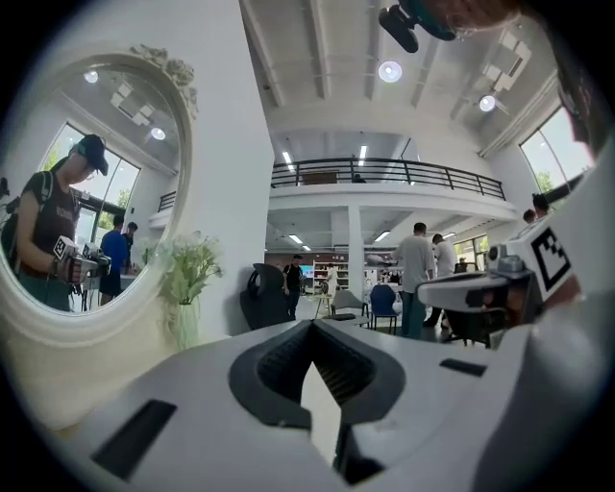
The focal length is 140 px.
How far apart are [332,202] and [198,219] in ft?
8.676

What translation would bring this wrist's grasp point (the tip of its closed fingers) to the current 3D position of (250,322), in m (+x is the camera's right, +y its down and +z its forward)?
(-0.241, 0.252, 0.403)

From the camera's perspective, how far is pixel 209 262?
0.942 ft

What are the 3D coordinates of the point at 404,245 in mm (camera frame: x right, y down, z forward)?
(1484, -4, 2027)

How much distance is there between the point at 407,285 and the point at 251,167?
2.465m

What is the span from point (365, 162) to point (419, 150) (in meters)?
1.814

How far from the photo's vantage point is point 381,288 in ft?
7.461

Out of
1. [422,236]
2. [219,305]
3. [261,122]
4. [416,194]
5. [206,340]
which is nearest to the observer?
[206,340]

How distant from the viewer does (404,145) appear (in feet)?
11.633

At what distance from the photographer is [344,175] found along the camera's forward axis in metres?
3.103

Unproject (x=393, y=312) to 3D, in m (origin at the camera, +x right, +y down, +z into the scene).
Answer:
(1.338, 1.065, 1.986)

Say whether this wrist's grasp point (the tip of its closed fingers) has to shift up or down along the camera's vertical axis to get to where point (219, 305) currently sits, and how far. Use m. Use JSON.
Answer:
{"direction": "down", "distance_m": 0.189}

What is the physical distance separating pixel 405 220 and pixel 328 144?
3.250 metres

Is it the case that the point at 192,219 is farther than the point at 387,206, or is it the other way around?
the point at 387,206

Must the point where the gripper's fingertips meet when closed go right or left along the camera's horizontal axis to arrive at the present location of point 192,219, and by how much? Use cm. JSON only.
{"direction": "left", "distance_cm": 36.1}

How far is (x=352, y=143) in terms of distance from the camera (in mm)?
3862

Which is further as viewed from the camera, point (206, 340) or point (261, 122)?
point (261, 122)

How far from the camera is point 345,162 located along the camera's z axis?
10.555 feet

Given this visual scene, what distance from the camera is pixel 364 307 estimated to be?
194.8cm

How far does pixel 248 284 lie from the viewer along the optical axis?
29.14 inches

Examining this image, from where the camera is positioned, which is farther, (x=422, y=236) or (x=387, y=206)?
(x=387, y=206)

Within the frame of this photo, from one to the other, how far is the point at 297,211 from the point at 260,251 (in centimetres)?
229.0

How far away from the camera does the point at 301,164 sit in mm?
3393

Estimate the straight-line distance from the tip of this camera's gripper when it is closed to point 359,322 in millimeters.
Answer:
1826

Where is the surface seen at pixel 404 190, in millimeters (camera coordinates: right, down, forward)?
(1987, -1155, 2606)

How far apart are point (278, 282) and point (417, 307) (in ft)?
7.364

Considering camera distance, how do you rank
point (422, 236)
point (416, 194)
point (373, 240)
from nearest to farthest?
point (422, 236), point (416, 194), point (373, 240)
